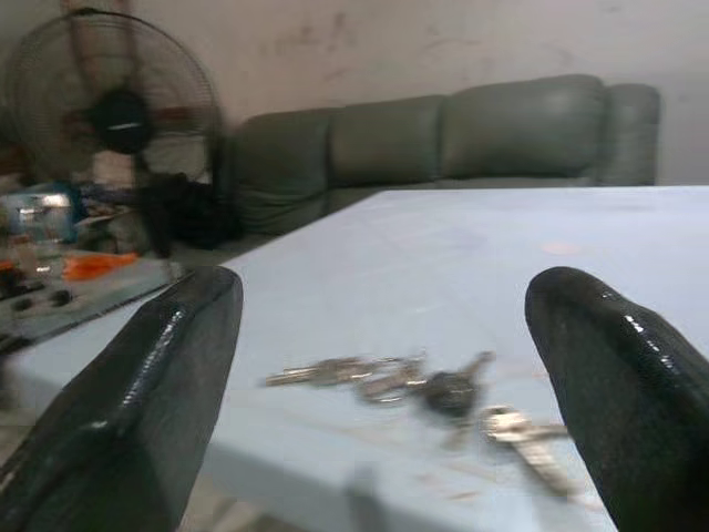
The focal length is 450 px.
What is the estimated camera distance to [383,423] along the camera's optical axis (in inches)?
9.51

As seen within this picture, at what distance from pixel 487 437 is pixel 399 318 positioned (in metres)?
0.149

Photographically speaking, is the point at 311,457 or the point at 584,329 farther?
the point at 311,457

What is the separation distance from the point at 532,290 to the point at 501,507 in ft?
0.417

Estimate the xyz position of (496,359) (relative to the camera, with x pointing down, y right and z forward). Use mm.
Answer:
(63, 92, 286)

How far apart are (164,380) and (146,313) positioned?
1.4 cm

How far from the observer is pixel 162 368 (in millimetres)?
63

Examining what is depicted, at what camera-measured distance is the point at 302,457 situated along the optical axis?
0.736 ft

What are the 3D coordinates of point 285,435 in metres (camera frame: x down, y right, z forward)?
(0.094, -0.037, 0.242)

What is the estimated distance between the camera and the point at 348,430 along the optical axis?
23.9 centimetres

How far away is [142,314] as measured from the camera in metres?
0.071

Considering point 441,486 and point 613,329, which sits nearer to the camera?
point 613,329

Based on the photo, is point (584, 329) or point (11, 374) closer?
point (584, 329)

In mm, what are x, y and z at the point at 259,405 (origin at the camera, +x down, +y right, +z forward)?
(86, -56, 268)

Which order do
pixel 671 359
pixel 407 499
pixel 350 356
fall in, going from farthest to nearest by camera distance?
pixel 350 356, pixel 407 499, pixel 671 359

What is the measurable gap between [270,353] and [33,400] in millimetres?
172

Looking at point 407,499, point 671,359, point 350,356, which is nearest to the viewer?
point 671,359

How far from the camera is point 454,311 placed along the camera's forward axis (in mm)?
364

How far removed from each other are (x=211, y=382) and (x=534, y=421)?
0.198 meters

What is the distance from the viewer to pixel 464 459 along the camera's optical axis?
0.696 feet

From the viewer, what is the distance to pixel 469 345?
309 millimetres

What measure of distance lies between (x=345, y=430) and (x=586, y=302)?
18.5 centimetres

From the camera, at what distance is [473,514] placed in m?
0.182
